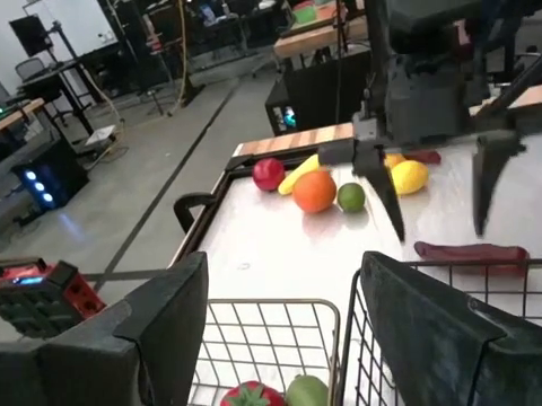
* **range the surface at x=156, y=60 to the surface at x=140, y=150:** 1.65 meters
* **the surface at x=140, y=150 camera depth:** 3.91 meters
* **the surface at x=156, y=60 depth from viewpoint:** 4.84 meters
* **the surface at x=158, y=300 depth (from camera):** 0.07 meters
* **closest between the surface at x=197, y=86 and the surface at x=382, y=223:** the surface at x=382, y=223
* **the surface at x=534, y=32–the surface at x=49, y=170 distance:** 4.23 meters
